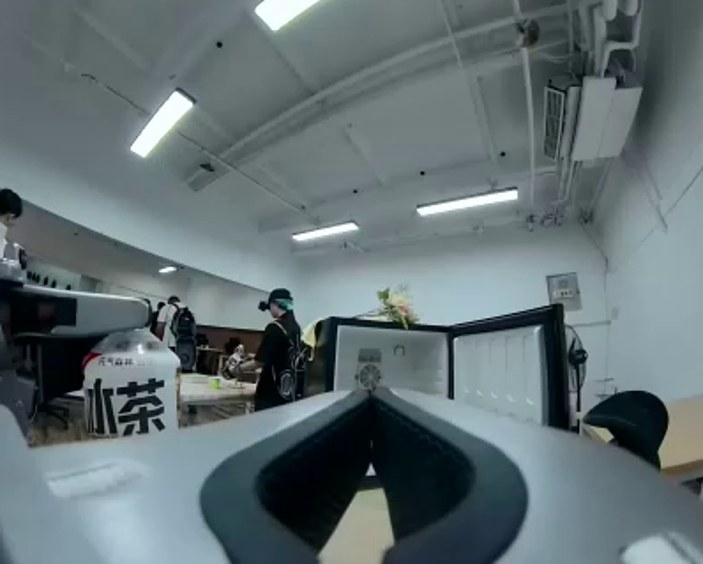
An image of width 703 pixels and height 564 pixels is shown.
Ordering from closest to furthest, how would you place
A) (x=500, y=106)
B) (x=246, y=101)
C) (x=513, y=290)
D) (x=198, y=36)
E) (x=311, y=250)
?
(x=198, y=36) → (x=500, y=106) → (x=246, y=101) → (x=513, y=290) → (x=311, y=250)

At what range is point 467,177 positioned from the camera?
3349 mm

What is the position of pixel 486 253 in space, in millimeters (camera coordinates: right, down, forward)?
(2292, -454, 4181)

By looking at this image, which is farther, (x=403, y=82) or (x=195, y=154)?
(x=195, y=154)

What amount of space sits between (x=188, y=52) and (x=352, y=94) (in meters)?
1.760

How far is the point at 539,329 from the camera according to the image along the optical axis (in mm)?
472

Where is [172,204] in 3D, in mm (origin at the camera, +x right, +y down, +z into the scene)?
(-2877, -1176, 3749)

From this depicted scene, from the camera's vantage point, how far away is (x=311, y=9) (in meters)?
1.555

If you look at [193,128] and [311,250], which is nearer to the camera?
[193,128]

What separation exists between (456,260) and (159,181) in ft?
16.589

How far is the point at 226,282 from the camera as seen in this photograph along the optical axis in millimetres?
4784

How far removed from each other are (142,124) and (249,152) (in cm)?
155.8

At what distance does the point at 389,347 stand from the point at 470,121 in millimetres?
2773

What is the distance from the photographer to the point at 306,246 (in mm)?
5538

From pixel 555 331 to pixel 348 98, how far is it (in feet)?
9.278

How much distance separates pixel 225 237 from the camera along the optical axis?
450.5cm

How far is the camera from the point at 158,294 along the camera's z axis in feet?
14.977

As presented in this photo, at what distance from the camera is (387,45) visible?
5.964 feet

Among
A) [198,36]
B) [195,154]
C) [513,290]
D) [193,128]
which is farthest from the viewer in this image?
[513,290]

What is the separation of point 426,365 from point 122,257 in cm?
550.6

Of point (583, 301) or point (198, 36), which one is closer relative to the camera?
point (198, 36)

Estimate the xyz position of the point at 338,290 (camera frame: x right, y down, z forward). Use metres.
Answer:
(-0.266, 0.179, 5.346)

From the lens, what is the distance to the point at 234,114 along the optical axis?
270.4 centimetres
